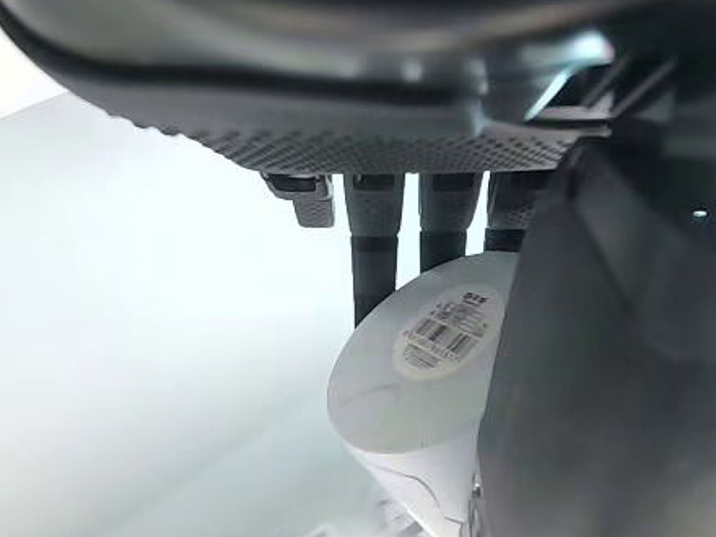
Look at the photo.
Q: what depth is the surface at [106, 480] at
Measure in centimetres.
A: 134.4
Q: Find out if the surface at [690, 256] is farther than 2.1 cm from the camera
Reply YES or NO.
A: YES.
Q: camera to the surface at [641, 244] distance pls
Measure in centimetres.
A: 4.4
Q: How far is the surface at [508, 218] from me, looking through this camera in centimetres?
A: 14.1
